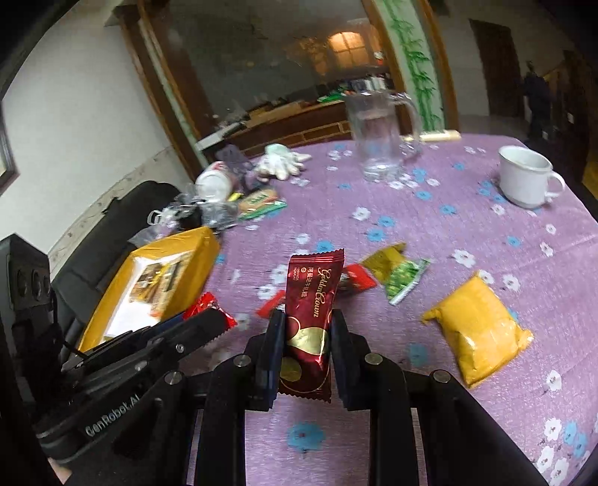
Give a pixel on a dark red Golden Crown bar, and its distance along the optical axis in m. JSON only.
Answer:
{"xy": [311, 299], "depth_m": 0.119}

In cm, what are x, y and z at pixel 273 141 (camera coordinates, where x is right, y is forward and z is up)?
(-16.9, 110.3, 61.3)

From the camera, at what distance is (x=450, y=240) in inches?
8.39

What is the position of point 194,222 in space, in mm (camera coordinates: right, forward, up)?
(-213, 403, 67)

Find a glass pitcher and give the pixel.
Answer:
(378, 140)

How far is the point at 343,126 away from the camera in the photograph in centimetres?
96.7

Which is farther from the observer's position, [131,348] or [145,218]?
[145,218]

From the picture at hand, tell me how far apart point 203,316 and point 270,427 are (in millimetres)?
99

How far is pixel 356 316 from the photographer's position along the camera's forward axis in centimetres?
19.1

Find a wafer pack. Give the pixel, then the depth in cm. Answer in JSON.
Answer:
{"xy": [260, 202], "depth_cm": 39.4}

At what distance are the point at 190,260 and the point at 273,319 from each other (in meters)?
0.203

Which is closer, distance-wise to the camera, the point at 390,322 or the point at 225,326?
the point at 225,326

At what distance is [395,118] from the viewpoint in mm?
289

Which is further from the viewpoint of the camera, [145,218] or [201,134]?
[201,134]

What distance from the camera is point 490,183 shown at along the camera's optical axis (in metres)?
0.250

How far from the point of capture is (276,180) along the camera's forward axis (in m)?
0.484

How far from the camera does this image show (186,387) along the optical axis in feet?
0.210

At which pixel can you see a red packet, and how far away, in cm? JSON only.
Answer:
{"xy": [355, 280], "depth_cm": 20.7}

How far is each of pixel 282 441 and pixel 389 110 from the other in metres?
0.409

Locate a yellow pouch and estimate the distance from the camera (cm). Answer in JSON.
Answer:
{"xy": [477, 329], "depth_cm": 11.6}

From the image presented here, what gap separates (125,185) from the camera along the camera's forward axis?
3.892ft

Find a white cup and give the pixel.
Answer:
[525,181]

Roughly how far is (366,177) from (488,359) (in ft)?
1.097
